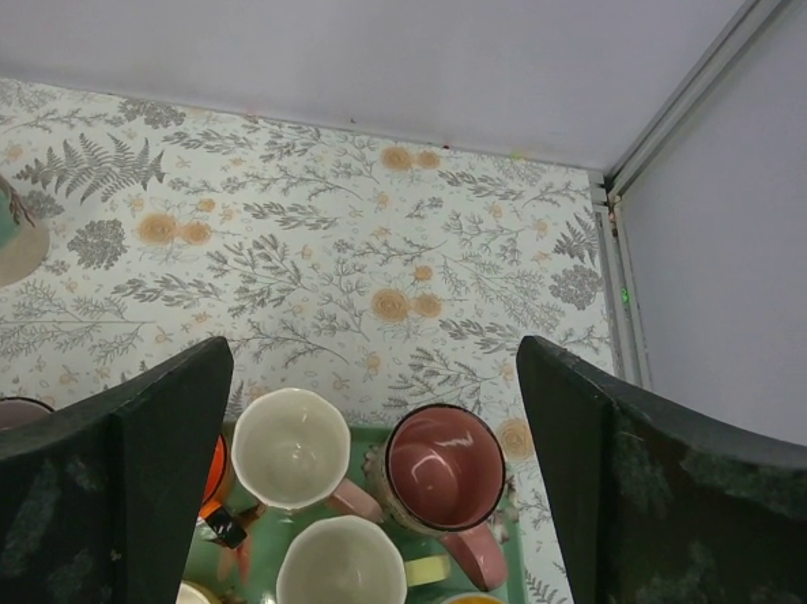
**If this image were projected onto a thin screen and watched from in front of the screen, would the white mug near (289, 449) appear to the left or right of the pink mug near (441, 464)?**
left

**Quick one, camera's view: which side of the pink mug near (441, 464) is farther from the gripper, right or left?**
right

